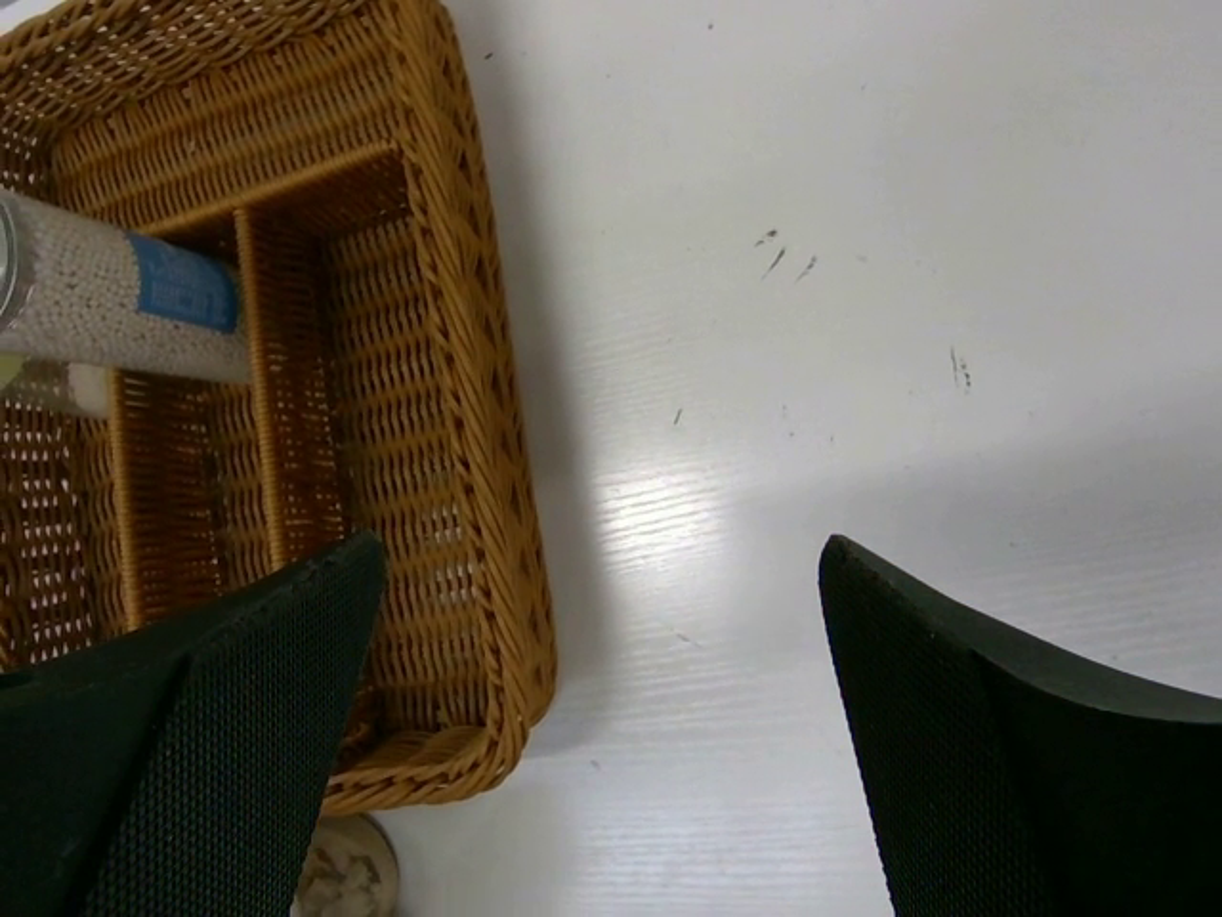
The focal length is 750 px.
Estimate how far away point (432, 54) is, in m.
0.331
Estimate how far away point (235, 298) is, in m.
0.350
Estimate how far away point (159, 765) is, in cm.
7.9
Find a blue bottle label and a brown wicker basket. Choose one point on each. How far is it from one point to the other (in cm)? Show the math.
Blue bottle label: pixel (188, 287), depth: about 32.5 cm
Brown wicker basket: pixel (294, 138), depth: about 38.9 cm
Difference in the image plane: about 9.4 cm
Depth difference = 38.9 - 32.5 = 6.4 cm
Distance = sqrt(difference in the image plane^2 + depth difference^2) = sqrt(9.4^2 + 6.4^2) = 11.4 cm
